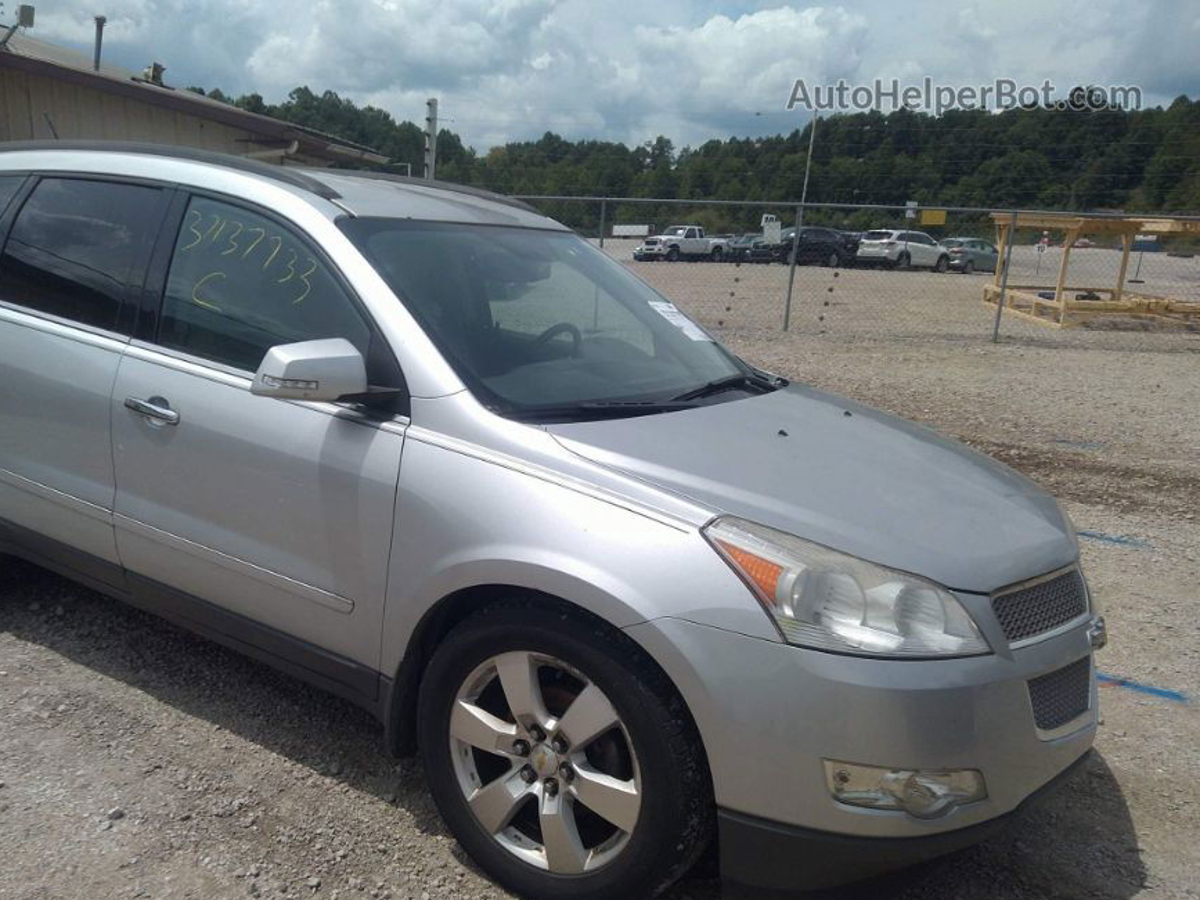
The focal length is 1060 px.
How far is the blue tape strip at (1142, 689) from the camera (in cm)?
425.8
